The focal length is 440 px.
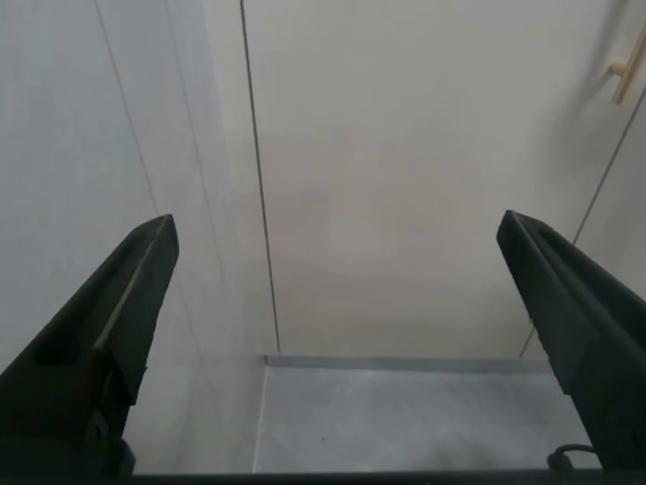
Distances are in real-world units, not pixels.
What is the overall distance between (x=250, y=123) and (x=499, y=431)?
632 millimetres

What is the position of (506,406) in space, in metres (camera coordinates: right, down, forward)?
(0.316, 0.282, 0.765)

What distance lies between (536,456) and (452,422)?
13.7 cm

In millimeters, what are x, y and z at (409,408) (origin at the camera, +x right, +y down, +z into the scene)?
(147, 284, 754)

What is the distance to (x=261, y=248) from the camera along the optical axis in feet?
1.942

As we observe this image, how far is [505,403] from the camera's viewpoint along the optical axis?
2.523 ft

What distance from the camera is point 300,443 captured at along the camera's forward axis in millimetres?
706

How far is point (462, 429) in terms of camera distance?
735 mm

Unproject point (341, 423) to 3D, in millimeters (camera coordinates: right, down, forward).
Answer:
(29, 301, 730)

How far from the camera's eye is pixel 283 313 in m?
0.672

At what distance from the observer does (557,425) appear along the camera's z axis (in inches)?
29.45

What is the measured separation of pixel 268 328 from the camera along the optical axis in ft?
2.290

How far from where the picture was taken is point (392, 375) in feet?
2.610

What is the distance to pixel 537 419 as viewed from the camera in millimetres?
752

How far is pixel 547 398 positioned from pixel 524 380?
0.146ft
